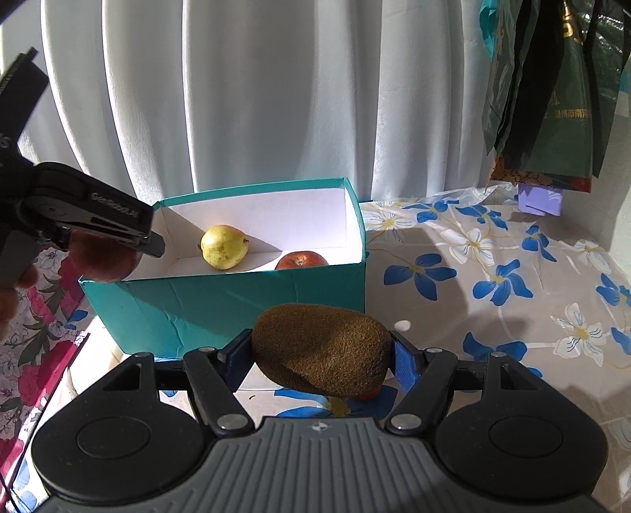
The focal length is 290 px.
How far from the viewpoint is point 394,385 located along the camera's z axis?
243 millimetres

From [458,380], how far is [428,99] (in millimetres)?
516

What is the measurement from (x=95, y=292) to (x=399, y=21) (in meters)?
0.586

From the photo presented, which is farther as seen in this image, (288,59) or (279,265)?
(288,59)

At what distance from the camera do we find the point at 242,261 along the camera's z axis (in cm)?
42.6

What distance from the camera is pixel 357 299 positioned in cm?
22.9

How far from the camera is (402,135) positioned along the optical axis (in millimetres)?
491

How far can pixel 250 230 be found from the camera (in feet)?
1.386

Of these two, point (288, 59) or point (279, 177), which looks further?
point (279, 177)

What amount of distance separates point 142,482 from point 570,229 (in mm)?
667

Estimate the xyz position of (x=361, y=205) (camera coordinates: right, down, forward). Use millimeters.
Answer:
(80, -114, 551)

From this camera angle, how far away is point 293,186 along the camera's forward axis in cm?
38.4

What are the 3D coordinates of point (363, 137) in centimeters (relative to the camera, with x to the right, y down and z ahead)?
(8.3, -23.6, 50.4)

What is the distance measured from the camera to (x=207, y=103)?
1.357 feet

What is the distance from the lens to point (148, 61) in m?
0.351

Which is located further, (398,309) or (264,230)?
(264,230)

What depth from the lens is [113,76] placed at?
0.335m

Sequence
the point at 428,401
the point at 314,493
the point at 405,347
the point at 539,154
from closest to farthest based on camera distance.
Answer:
the point at 314,493 < the point at 428,401 < the point at 405,347 < the point at 539,154

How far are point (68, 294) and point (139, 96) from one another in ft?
1.175

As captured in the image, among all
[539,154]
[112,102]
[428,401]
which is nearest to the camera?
[428,401]

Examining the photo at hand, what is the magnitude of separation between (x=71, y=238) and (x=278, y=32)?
444 mm

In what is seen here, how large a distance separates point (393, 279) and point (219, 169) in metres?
0.359

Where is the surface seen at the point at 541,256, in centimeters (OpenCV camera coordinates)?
(35.6, -1.5, 37.3)
